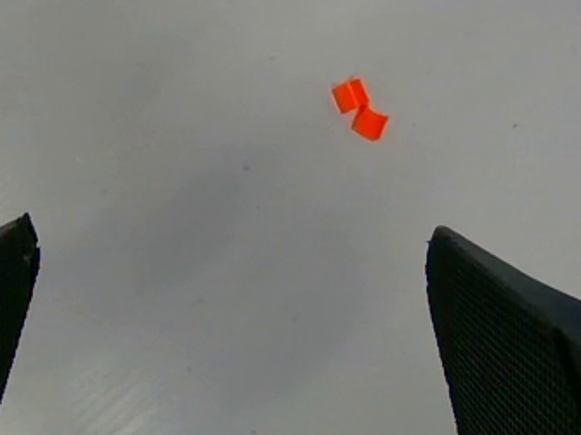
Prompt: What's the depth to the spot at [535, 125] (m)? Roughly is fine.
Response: Approximately 0.45 m

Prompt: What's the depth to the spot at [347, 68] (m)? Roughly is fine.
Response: Approximately 0.40 m

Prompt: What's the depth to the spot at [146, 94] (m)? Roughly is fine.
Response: Approximately 0.35 m

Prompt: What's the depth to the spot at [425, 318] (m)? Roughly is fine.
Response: Approximately 0.41 m

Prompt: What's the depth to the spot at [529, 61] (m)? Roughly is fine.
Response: Approximately 0.45 m

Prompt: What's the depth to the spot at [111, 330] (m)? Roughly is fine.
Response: Approximately 0.35 m

